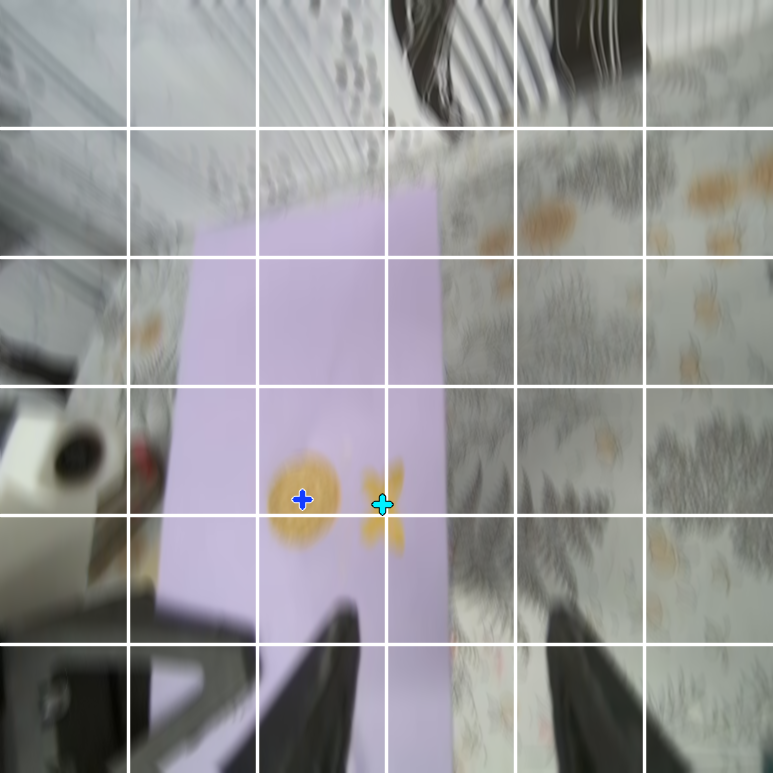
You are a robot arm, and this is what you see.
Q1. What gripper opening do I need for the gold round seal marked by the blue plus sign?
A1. 2.9 cm

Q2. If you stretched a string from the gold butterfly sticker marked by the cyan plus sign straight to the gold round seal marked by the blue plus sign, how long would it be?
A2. 3.0 cm

